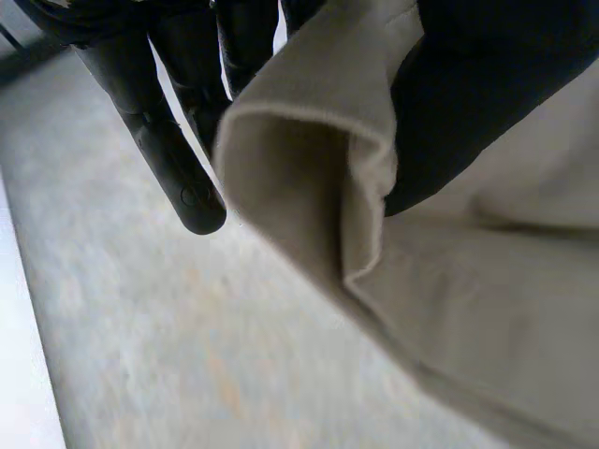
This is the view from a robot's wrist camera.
If I'm looking through this camera, how far away is point x=355, y=399, in cm? No need to be exact. Answer in JSON.
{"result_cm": 47}
Which lies at a shorter distance from the camera: point x=328, y=313 or point x=369, y=416? Answer in JSON.
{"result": "point x=369, y=416"}
Estimate how far from the lens point x=354, y=401 is. In cm, please. No need to be exact. Answer in JSON.
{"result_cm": 46}
What is the distance between the camera and point x=380, y=428, in cm? No need to be exact. Answer in JSON.
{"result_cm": 44}
